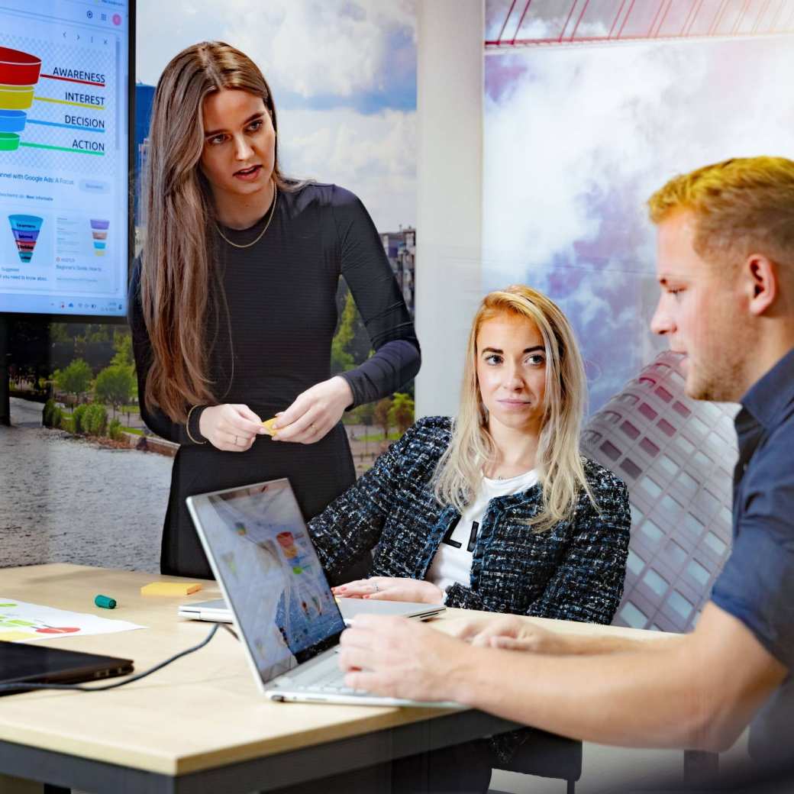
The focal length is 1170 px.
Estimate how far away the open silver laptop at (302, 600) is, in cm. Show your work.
Endpoints: (186, 500), (457, 707)
Actual span ≈ 42.0 cm
Span in the image = √((457 − 186)² + (707 − 500)²) = 341 px
Distance = focal length × actual span ÷ span in the image = 1170 × 42.0 ÷ 341 = 144.1 cm
